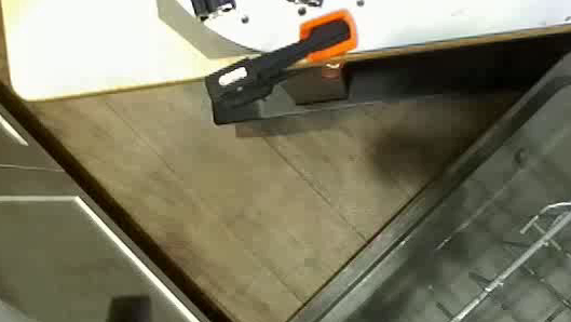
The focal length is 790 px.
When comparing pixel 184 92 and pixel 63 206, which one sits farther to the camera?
pixel 184 92

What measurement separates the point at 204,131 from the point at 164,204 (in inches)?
5.81

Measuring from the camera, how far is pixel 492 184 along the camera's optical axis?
1.128 meters

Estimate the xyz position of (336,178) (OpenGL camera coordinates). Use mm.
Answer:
(85, -32, -1370)

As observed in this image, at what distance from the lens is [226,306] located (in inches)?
54.04

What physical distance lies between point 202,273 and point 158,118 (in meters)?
0.286

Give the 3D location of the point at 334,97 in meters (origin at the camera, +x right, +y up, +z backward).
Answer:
(0.073, 0.095, -1.249)

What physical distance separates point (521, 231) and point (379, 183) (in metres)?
0.311

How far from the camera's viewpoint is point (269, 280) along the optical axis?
4.495 feet

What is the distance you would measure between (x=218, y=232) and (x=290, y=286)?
158mm

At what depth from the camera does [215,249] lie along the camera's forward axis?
1.381 metres

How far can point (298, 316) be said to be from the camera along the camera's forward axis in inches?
46.39

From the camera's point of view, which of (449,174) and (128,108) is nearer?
(449,174)

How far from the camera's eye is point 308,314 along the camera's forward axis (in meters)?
1.164

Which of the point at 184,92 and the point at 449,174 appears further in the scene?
the point at 184,92

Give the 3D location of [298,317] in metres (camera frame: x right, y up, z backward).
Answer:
(0.019, -0.235, -1.177)

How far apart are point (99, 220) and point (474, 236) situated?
0.554 metres

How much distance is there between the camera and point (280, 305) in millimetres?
1367

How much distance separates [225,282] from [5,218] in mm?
530

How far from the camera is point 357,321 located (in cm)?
113.7

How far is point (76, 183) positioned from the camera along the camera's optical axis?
4.134 ft
